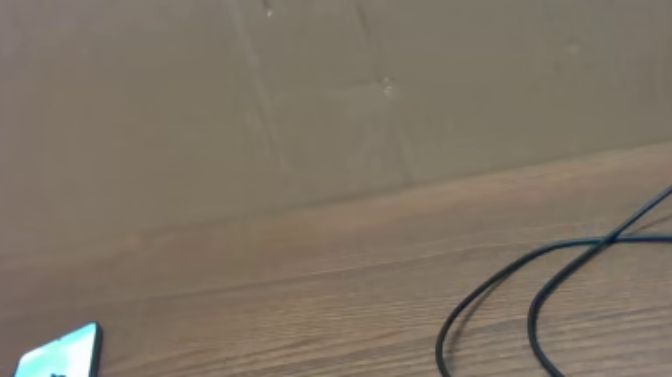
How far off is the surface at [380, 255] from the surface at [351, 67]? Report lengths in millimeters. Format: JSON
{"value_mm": 210}
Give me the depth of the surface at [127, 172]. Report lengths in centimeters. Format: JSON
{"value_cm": 77.8}
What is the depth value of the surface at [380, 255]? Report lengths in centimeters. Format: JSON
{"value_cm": 54.1}
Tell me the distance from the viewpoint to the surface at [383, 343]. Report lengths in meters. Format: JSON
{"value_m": 0.421}
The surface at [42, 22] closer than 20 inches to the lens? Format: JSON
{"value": false}
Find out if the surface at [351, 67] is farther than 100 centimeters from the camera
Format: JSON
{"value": false}
